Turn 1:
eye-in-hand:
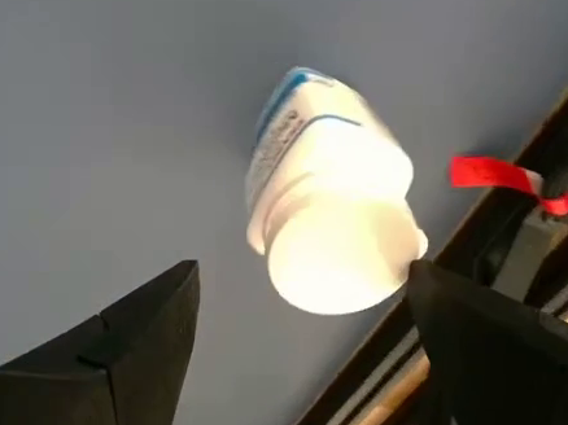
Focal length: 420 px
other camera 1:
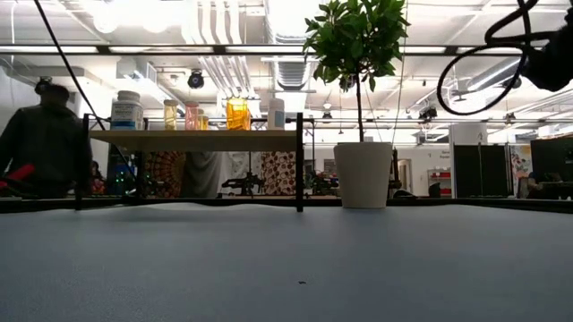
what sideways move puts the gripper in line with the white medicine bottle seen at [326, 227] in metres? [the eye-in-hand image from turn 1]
Right 0.002 m
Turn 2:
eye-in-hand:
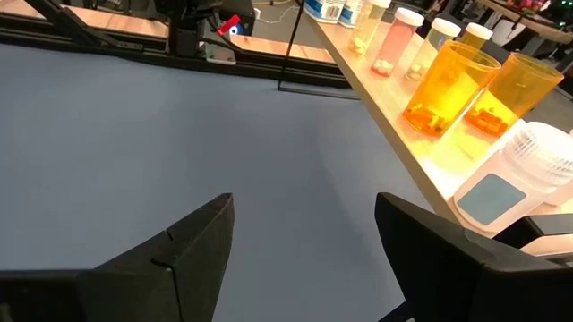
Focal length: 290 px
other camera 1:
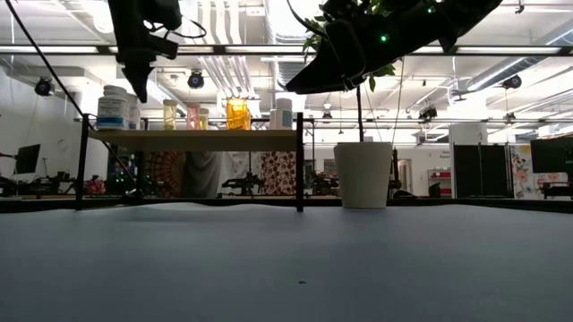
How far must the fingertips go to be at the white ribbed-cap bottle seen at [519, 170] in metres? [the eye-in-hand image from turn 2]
~0.117 m
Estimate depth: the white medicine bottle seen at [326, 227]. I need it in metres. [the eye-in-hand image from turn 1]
~0.104 m
